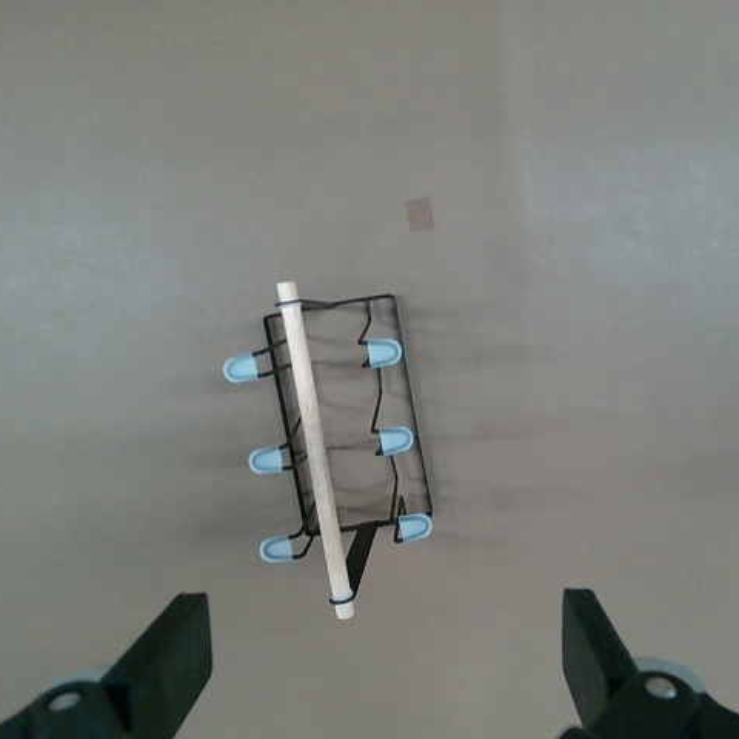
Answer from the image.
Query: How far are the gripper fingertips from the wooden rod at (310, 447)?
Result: Something like 0.272 m.
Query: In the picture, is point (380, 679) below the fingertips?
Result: Yes.
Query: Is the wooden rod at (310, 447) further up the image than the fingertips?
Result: Yes.
